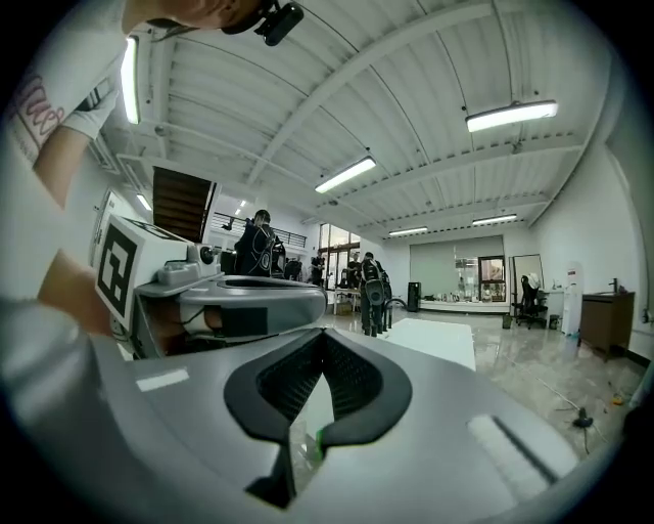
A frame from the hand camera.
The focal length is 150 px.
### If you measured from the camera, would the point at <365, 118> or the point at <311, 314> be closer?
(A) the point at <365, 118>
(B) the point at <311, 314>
(B) the point at <311, 314>

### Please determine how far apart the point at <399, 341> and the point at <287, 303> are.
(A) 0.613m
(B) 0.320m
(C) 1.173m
(C) 1.173m

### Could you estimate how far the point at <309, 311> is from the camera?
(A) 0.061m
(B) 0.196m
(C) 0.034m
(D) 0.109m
(D) 0.109m

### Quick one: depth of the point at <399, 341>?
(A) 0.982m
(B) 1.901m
(A) 0.982m

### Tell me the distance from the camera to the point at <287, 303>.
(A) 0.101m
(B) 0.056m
(A) 0.101m

